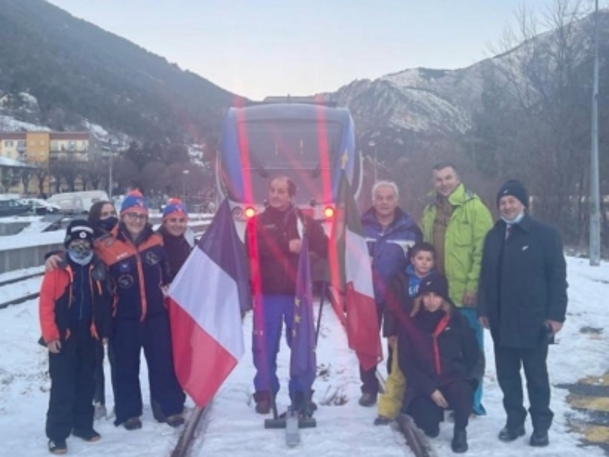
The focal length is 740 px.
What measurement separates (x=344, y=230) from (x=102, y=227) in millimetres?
2046

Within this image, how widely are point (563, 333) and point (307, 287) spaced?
497 cm

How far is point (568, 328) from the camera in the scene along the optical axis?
1003cm

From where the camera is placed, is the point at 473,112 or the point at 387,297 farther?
the point at 473,112

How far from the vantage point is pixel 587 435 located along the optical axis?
5.69 m

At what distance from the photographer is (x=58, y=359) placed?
5.36 m

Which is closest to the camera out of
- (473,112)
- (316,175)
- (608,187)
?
(316,175)

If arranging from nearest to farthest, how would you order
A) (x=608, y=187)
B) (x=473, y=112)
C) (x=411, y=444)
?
(x=411, y=444)
(x=608, y=187)
(x=473, y=112)

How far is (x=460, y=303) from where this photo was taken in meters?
5.82

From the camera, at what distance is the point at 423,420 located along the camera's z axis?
556cm

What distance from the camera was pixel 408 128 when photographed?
47293mm

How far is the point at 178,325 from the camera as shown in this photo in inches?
234

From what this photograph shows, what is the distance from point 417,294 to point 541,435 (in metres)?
1.34

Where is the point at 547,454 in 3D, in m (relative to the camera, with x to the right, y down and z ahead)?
(1.69, 1.57, 5.19)

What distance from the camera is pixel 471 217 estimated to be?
5804 millimetres

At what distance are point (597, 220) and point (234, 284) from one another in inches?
598

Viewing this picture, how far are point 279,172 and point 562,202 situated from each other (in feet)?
76.3

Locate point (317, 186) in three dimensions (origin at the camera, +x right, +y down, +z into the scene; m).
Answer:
(0.23, -0.73, 12.86)

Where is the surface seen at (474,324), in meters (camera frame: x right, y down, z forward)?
(1.37, 0.77, 6.01)

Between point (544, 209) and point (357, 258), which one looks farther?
point (544, 209)

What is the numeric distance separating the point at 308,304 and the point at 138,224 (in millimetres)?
1511

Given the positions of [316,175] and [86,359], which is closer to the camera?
[86,359]

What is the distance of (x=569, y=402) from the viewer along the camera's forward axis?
6589 mm
